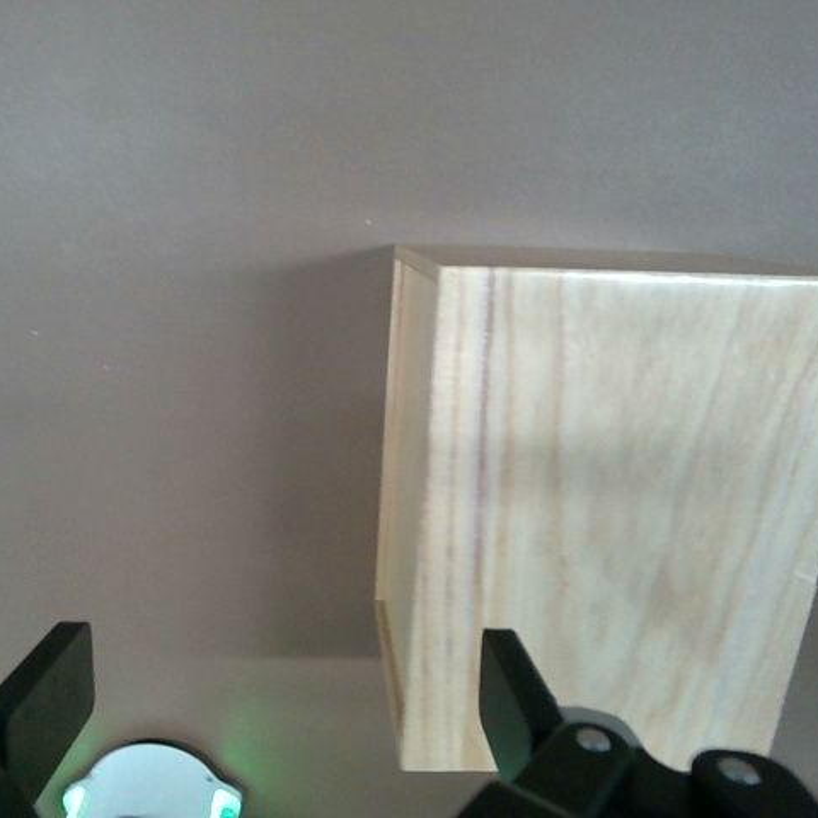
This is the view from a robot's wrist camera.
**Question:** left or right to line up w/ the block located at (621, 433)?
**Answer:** right

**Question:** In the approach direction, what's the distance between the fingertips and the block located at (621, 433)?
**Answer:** 22.3 cm

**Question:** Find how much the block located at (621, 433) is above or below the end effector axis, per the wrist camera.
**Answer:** 3.3 cm up

